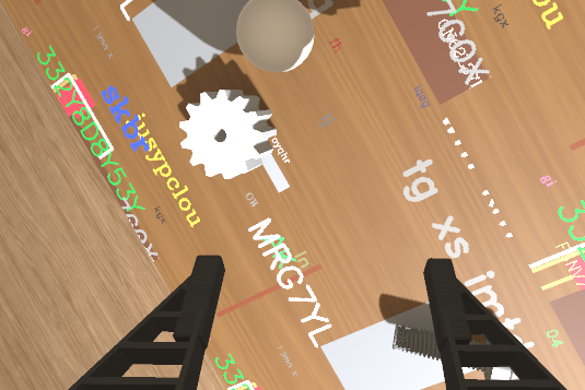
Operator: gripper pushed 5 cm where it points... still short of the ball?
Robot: Yes
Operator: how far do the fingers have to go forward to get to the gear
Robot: 10.8 cm
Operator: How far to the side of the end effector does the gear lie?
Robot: Left: 5.3 cm
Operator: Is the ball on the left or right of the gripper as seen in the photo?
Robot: Left
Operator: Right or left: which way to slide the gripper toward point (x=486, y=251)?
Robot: Right
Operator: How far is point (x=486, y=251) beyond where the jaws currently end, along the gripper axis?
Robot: 6.3 cm
